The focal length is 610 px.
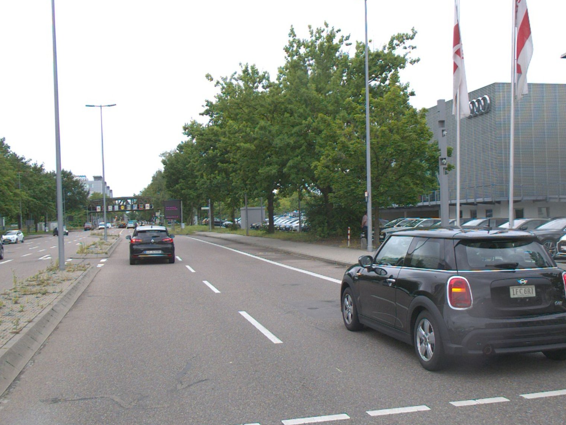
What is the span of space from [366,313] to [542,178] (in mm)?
46060

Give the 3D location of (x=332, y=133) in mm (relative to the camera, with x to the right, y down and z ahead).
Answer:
(2265, -3419, 27494)

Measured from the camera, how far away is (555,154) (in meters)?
51.2

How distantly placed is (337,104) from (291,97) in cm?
373

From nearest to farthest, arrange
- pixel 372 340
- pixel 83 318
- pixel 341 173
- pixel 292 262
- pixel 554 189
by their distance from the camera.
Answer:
pixel 372 340
pixel 83 318
pixel 292 262
pixel 341 173
pixel 554 189

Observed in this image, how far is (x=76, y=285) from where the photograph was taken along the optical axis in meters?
14.7

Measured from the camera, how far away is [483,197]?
49286 mm

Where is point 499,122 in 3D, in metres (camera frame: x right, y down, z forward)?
(18.07, -7.12, 50.04)

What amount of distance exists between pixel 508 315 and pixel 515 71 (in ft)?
45.1

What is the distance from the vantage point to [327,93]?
34628 millimetres

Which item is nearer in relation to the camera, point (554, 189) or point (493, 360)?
point (493, 360)

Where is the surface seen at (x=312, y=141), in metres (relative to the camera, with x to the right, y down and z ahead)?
(1.64, -3.76, 33.64)

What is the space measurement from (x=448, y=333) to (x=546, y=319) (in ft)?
2.93

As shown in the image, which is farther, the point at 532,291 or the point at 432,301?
the point at 432,301

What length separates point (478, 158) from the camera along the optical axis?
52.7 metres

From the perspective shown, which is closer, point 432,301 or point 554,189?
point 432,301

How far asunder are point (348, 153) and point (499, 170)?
27954 mm

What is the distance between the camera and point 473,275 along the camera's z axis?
5.53 metres

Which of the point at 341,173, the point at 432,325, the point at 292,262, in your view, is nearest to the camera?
the point at 432,325

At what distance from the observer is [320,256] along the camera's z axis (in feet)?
82.6

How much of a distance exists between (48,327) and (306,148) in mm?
26612

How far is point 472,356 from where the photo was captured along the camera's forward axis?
5550 millimetres

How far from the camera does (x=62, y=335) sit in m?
8.77
